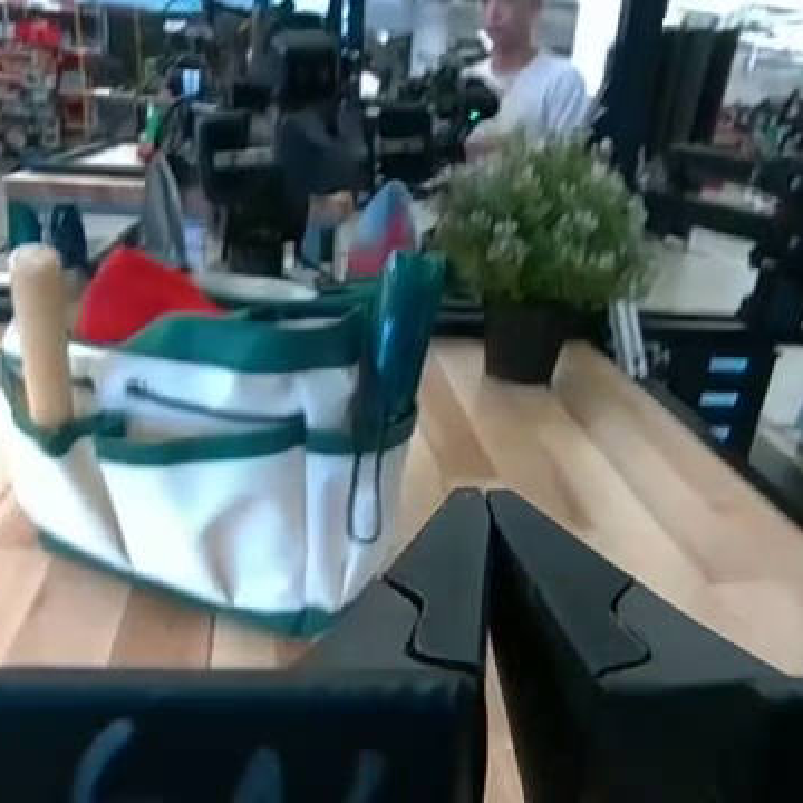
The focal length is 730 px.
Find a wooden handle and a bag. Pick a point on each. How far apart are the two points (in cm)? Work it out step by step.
Wooden handle: at (34, 266), depth ~ 25.1 cm
Bag: at (213, 487), depth ~ 29.6 cm
Difference in the image plane ~ 9.6 cm
Depth difference = 29.6 - 25.1 = 4.5 cm
Straight-line distance = sqrt(difference in the image plane**2 + depth difference**2) = sqrt(9.6**2 + 4.5**2) = 10.6 cm
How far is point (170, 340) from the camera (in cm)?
29.8
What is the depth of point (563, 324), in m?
0.650
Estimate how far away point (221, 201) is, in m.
0.549
